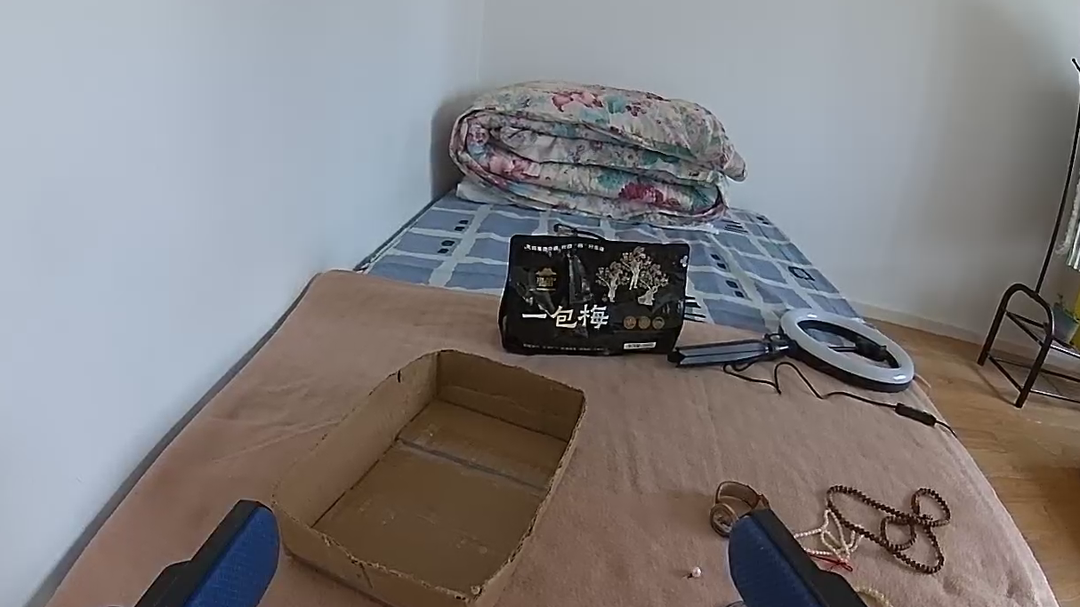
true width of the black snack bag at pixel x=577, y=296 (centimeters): 14.7
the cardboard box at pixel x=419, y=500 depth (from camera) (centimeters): 44.5
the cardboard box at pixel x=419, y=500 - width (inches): 7.1
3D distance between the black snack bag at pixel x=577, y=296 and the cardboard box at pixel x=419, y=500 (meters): 0.338
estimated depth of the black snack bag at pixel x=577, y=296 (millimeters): 670
